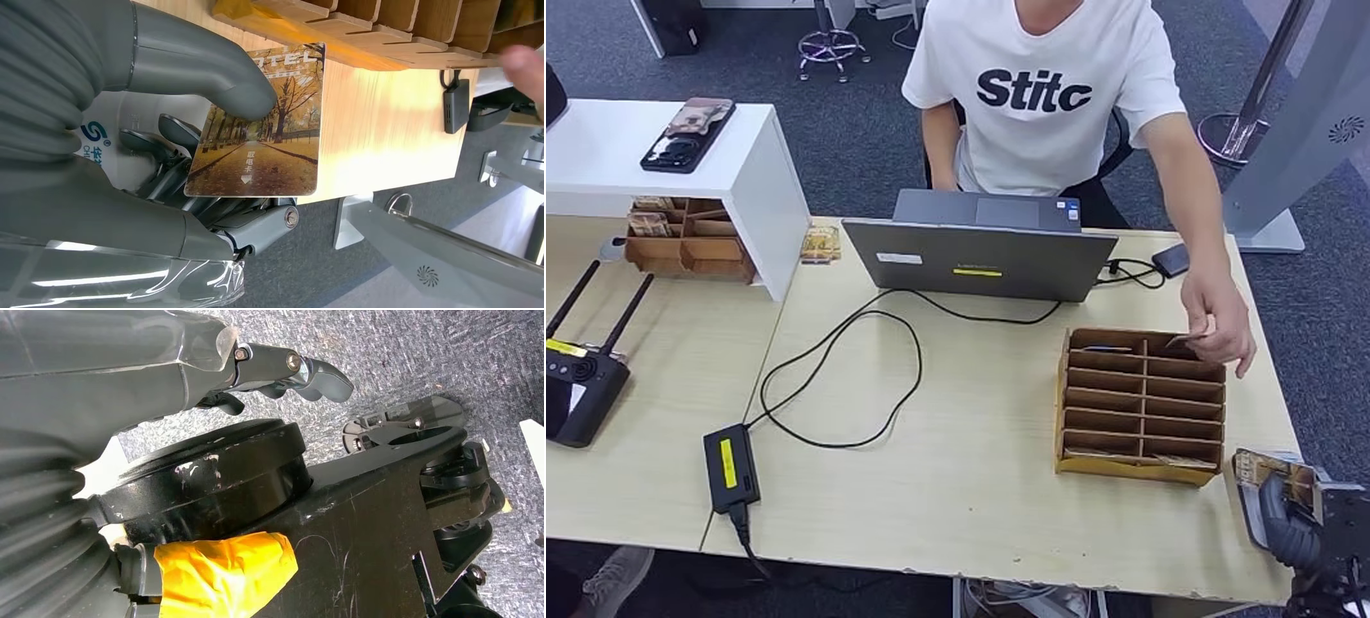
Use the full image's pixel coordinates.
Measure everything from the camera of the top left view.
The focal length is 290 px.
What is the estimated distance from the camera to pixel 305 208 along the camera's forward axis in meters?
1.391

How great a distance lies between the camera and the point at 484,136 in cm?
254.4
